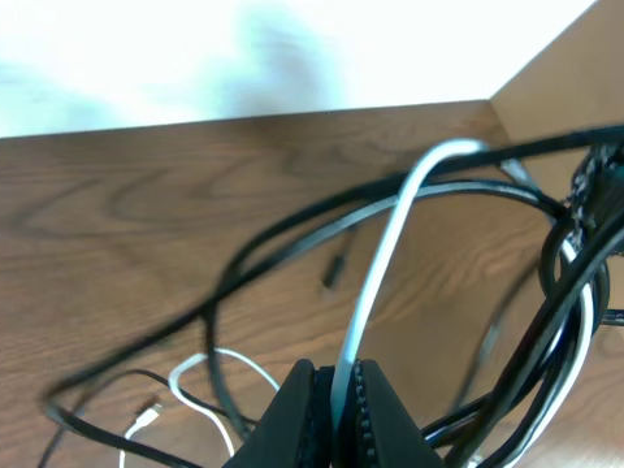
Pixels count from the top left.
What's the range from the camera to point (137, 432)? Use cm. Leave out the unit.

42.4

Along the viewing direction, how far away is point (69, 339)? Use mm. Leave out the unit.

434

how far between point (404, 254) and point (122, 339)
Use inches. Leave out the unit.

15.9

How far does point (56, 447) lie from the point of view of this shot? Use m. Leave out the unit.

0.395

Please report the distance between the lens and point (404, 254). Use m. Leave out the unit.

0.653

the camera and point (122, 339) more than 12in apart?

yes

